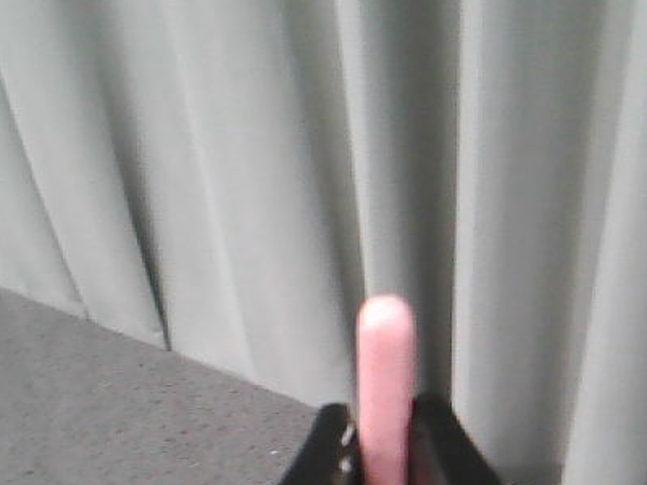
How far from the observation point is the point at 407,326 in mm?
98

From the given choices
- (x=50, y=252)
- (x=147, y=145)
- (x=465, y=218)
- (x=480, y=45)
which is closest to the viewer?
(x=480, y=45)

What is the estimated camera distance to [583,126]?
46.3 cm

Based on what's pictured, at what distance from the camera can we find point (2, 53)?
2.017 feet

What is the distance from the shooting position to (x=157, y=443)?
24.66 inches

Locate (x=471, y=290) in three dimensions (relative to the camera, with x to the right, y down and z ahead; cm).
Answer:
(9.8, 3.2, 51.7)

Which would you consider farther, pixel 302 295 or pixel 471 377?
pixel 302 295

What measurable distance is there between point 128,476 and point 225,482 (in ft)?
0.238

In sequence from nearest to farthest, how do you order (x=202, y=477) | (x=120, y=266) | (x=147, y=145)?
1. (x=202, y=477)
2. (x=147, y=145)
3. (x=120, y=266)

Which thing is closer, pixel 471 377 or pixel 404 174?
pixel 404 174

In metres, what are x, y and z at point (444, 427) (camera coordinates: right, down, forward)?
(0.015, 0.024, 0.100)

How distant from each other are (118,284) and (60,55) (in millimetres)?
204

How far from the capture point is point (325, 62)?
52.0 centimetres

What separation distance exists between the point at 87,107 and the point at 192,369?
237mm

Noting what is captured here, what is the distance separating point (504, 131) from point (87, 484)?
392 mm

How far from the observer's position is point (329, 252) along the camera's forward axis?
58.3 centimetres

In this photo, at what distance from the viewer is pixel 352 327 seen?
0.618 meters

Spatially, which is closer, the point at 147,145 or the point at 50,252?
the point at 147,145

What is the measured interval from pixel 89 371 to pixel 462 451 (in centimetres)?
66.1

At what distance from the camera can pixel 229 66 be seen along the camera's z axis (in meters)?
0.517

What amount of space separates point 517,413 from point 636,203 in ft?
0.696

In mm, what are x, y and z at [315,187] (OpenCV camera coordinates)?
(-6, -38, 557)

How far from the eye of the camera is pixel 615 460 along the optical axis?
51.4cm
